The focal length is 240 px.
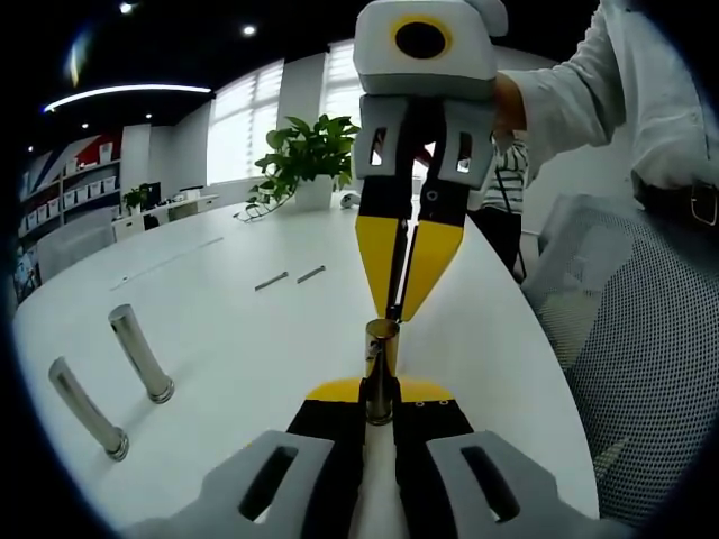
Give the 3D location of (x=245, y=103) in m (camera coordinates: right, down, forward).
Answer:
(-1.997, -2.630, 2.538)

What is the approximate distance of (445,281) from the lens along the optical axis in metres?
0.295

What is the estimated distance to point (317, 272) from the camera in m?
0.300

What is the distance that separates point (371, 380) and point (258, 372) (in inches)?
3.55

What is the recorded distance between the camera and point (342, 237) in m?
0.470

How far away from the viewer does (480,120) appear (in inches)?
4.23

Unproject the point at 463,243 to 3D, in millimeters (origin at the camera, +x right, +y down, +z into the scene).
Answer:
(188, -67, 479)

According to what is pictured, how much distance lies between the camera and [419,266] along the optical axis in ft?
0.391

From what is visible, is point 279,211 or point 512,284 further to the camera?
point 279,211

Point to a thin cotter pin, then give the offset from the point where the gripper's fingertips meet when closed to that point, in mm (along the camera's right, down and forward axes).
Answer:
(311,274), offset (-83, -59, 176)

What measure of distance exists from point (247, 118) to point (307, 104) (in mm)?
1183

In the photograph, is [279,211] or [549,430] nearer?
[549,430]

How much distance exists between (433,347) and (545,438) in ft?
0.370

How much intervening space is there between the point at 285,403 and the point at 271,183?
0.735 metres

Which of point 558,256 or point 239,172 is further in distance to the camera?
point 239,172

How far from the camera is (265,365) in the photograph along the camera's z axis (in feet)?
0.481

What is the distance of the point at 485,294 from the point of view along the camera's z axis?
0.263 m

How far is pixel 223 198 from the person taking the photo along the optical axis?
3153mm
